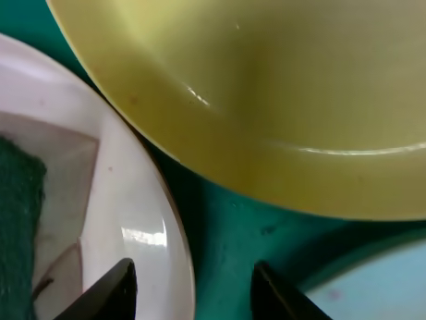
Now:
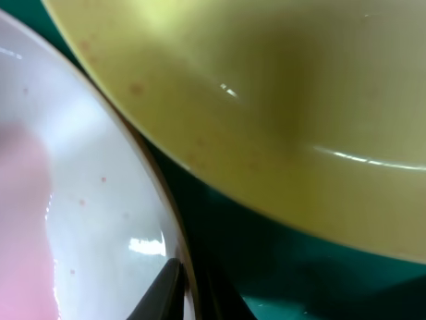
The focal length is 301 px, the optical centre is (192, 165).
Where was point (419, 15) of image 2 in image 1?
[335, 44]
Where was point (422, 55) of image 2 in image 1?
[339, 72]
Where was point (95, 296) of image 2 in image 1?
[101, 263]
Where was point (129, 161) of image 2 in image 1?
[127, 152]
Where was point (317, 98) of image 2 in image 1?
[268, 102]
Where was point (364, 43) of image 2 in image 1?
[300, 62]
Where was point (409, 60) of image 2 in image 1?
[331, 75]
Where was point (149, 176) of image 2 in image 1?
[143, 163]
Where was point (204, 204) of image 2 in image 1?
[187, 185]
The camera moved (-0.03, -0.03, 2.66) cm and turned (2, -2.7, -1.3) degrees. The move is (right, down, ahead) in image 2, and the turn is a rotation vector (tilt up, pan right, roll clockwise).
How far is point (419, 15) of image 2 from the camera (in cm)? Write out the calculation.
Match in image 1: (335, 44)
Lens distortion: small
Corrected for the turn = (335, 44) rotated by (-2, 2.7, 1.3) degrees = (353, 57)
Disparity in x = 353 - 419 = -66 px
Pixels from centre = 353 - 192 = 161 px
Depth = (focal length * move right - pixels from centre * move ahead) / disparity = (301 * (-0.03) - 161 * 2.66) / (-66) = (-9.03 - 428.26) / (-66) = -437.29 / (-66) = 6.6 cm
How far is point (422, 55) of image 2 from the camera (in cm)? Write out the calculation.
Match in image 1: (339, 72)
Lens distortion: small
Corrected for the turn = (339, 72) rotated by (-2, 2.7, 1.3) degrees = (357, 85)
Disparity in x = 357 - 422 = -65 px
Pixels from centre = 357 - 192 = 165 px
Depth = (focal length * move right - pixels from centre * move ahead) / disparity = (301 * (-0.03) - 165 * 2.66) / (-65) = (-9.03 - 438.9) / (-65) = -447.93 / (-65) = 6.9 cm
